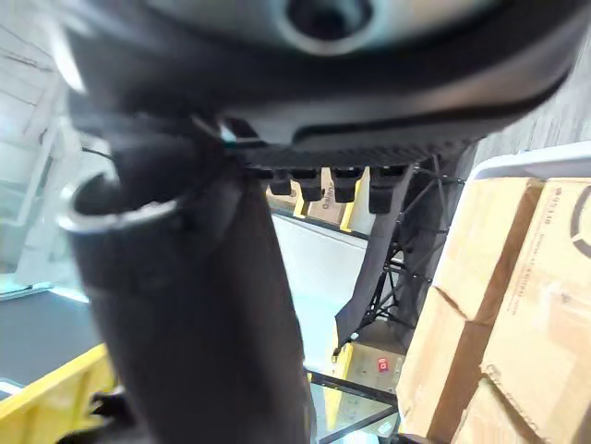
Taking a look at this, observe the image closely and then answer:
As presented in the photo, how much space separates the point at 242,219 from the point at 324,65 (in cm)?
3.6

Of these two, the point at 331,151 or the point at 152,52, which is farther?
the point at 331,151

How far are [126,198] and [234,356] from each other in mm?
42

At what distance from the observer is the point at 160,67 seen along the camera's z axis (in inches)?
2.03

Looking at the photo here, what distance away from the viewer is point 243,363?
0.061 m

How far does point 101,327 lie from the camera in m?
0.062

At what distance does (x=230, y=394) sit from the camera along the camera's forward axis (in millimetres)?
62

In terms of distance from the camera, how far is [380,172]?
0.123 meters

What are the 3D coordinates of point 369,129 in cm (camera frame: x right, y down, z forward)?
(1.5, -2.2, 6.2)

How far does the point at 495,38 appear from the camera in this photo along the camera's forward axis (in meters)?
0.045

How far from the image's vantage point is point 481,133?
61 millimetres

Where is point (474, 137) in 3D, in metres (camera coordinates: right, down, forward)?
(0.039, -0.020, 0.062)

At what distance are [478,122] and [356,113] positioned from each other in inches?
0.98

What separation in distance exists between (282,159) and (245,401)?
0.194 ft

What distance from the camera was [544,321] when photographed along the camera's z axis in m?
0.321

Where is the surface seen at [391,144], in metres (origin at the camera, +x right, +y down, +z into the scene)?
(0.022, -0.020, 0.067)

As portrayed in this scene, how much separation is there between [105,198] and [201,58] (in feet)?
0.118

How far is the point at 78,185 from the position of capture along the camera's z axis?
0.063 metres

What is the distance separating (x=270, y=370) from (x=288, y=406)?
0.042 ft

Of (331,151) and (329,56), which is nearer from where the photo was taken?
(329,56)
